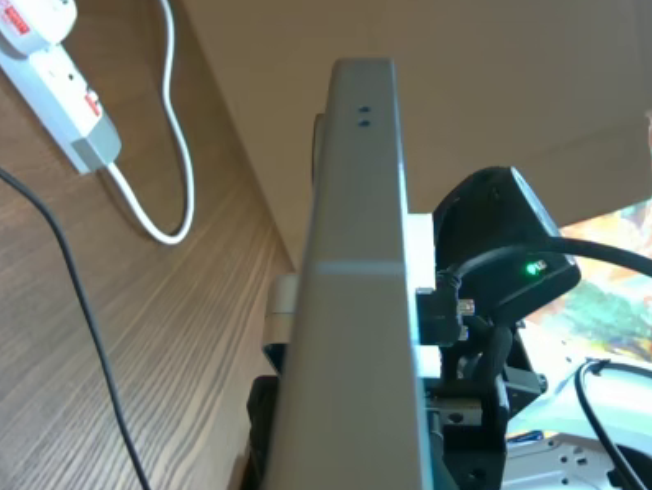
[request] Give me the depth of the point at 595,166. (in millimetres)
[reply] 875
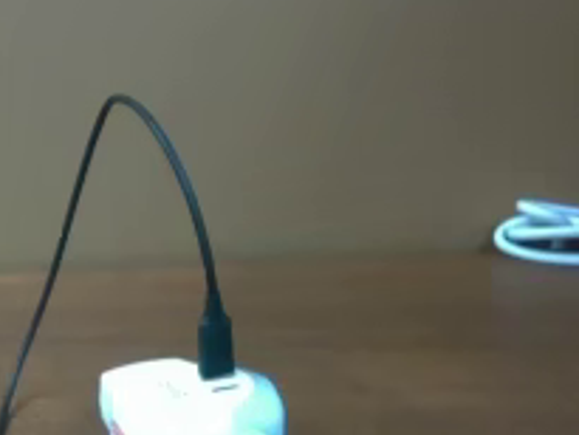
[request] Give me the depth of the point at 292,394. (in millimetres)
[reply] 488
